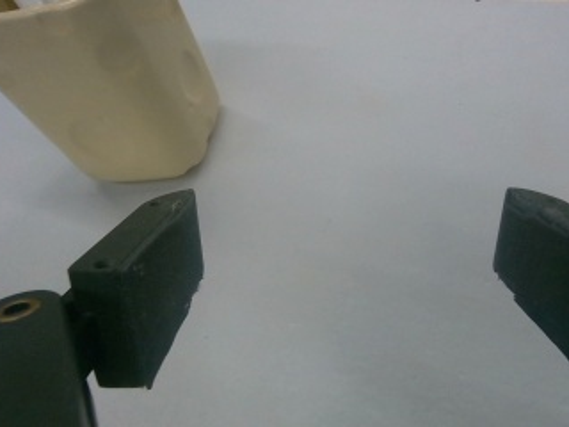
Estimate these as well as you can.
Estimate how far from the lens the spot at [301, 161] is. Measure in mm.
The depth is 235 millimeters.
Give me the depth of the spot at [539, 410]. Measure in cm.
It's about 13.6 centimeters away.
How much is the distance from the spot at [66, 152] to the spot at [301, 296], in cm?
That's roughly 15.6 centimeters.
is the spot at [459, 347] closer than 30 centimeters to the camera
yes
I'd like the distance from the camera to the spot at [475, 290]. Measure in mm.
That's 166 millimeters.
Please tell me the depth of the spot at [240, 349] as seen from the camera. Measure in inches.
7.0 inches from the camera.
